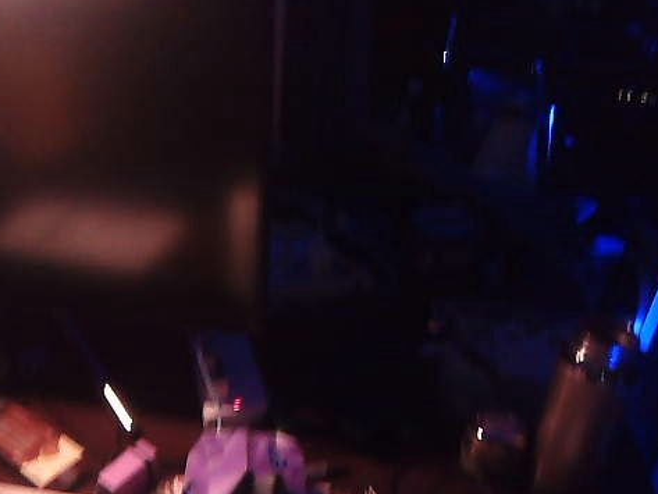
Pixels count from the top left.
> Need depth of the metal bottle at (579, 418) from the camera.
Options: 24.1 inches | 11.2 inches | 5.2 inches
24.1 inches
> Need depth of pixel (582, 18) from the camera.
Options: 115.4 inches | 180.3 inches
115.4 inches
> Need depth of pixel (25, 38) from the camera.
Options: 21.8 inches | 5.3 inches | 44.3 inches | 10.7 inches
21.8 inches
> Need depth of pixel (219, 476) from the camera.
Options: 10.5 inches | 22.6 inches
22.6 inches
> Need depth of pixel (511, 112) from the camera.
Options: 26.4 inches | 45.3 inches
45.3 inches
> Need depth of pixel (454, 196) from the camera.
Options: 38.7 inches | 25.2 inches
38.7 inches
